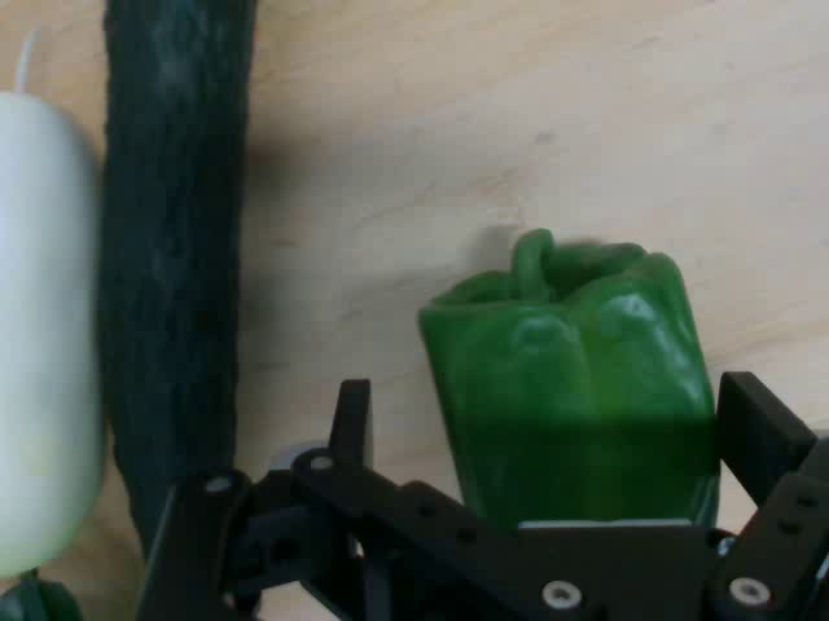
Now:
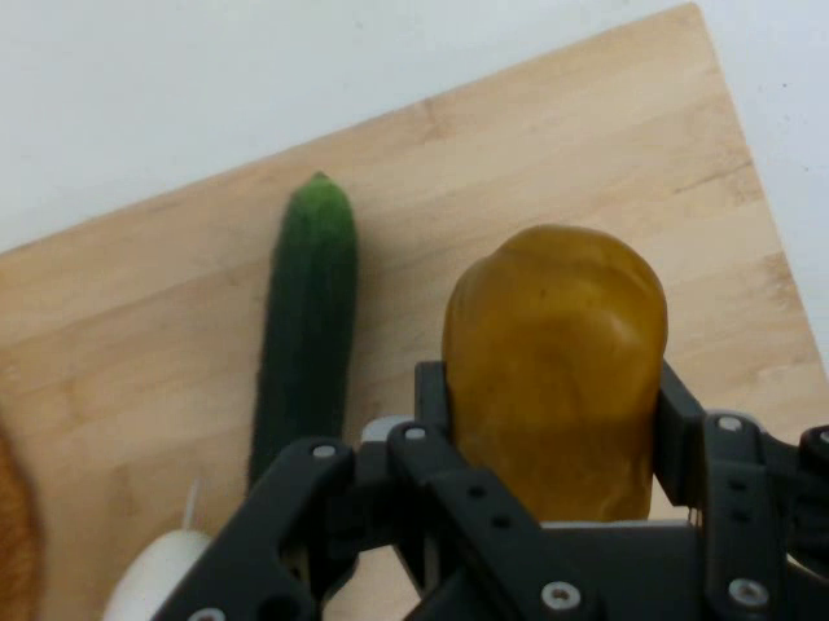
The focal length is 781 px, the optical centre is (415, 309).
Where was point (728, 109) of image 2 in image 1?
out of view
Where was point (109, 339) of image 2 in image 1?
out of view
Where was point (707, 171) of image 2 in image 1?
out of view
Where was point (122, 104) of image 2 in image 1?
out of view
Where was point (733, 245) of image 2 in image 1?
out of view
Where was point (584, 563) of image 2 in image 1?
on the gripper
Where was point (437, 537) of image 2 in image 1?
on the gripper
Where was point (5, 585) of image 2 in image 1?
out of view
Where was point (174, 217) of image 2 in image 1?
out of view
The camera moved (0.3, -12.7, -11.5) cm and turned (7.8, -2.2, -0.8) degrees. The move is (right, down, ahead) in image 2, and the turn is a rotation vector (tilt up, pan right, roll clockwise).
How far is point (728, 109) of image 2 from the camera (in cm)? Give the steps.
In image 1: out of view, so can't triangulate
Depth: about 34.0 cm
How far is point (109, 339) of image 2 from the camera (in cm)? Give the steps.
In image 1: out of view, so can't triangulate
Depth: about 37.6 cm
